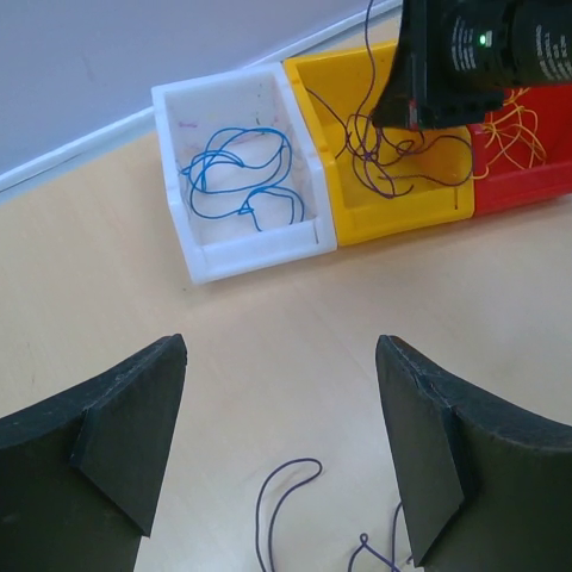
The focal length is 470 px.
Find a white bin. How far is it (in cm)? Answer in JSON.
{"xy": [250, 98], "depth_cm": 43.5}
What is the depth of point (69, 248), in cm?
42.7
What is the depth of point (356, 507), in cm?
31.3
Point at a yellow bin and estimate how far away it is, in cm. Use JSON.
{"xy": [337, 76], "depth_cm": 43.8}
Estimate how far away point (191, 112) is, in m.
0.43
